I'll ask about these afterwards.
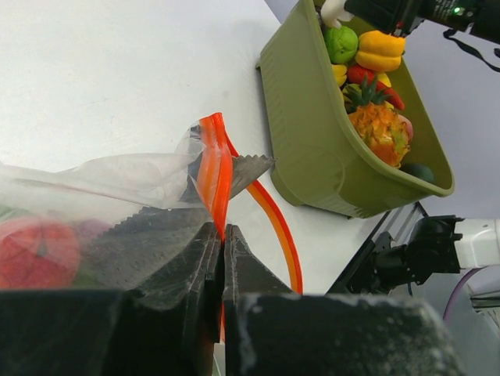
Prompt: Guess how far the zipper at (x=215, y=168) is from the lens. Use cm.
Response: 16.8

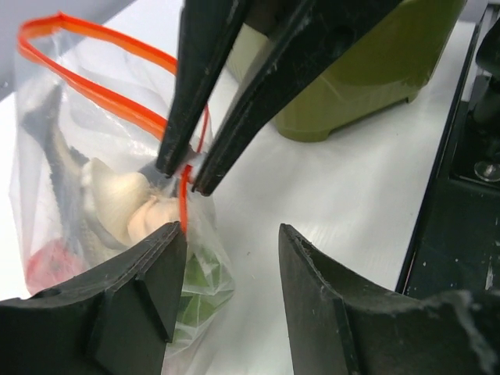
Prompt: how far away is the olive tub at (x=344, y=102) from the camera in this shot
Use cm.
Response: 39.6

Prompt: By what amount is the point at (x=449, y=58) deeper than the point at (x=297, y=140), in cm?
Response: 7.6

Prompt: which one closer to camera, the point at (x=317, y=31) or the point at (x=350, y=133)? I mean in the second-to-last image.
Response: point at (x=350, y=133)

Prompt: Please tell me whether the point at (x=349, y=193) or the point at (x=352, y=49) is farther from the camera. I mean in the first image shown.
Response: point at (x=352, y=49)

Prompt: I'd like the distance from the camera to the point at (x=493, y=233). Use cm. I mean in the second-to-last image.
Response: 48.6

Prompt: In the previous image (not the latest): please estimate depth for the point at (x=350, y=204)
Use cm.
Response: 53.0

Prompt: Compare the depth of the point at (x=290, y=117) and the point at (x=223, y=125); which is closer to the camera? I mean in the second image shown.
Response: point at (x=223, y=125)

